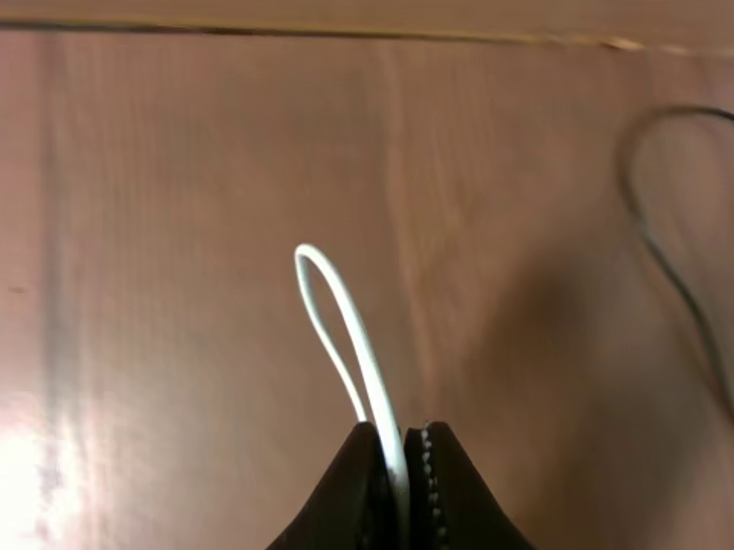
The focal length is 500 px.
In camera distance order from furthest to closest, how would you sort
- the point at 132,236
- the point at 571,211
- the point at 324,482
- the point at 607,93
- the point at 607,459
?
the point at 607,93, the point at 571,211, the point at 607,459, the point at 132,236, the point at 324,482

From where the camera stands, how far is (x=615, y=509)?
302 millimetres

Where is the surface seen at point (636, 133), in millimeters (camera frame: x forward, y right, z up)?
(366, 208, 109)

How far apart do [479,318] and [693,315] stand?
0.168 metres

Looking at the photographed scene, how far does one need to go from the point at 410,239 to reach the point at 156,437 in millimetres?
180

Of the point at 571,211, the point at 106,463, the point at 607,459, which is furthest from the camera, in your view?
the point at 571,211

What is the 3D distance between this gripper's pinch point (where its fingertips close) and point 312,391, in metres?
0.194

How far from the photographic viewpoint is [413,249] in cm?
31.2

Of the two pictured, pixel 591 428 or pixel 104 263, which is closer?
pixel 104 263

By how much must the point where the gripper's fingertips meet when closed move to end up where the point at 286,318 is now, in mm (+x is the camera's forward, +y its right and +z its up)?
(194, -51, 9)

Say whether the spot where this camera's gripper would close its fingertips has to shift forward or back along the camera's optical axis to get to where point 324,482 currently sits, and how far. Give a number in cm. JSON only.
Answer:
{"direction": "back", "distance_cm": 2.5}

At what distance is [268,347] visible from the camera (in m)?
0.283

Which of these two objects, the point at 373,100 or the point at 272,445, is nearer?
the point at 272,445

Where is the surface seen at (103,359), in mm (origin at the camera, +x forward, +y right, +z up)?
(266, -136, -44)

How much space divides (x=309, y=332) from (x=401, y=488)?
21.4cm

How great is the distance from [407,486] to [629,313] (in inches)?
12.12

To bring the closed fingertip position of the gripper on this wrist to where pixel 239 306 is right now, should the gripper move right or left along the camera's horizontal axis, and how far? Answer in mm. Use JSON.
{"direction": "left", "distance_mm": 77}

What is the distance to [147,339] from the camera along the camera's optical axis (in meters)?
0.272

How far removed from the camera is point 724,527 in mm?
312

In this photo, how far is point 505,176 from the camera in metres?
0.336

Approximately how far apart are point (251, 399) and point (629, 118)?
1.110ft

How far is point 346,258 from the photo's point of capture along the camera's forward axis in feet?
0.991

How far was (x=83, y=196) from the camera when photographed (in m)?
0.281

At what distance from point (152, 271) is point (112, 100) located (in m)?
0.105

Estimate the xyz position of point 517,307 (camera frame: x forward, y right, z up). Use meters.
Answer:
(0.318, 0.099, -0.021)

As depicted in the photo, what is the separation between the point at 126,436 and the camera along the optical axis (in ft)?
0.856

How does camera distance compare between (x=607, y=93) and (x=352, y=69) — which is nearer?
(x=352, y=69)
